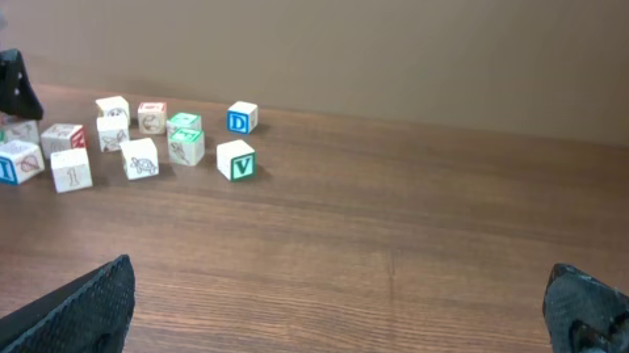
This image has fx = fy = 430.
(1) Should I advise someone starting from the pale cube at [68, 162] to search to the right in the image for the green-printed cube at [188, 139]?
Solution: Yes
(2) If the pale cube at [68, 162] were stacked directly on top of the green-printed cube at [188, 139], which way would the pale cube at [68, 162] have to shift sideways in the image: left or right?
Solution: Right
